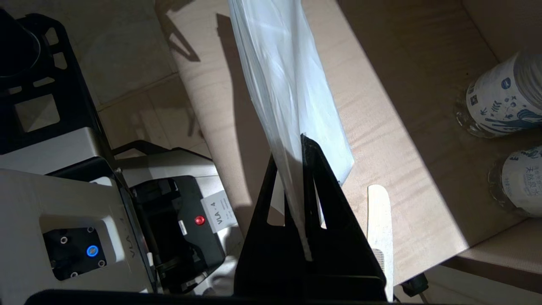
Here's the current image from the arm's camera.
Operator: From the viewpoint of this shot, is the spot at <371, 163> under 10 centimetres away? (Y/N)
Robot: N
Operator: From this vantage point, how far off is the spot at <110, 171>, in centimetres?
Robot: 44.6 centimetres
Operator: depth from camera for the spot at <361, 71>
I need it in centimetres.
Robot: 31.7 centimetres
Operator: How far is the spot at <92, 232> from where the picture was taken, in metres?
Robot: 0.420 metres
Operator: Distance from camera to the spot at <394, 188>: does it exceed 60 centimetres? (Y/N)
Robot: N
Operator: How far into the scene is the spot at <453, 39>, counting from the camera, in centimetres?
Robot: 32.0 centimetres
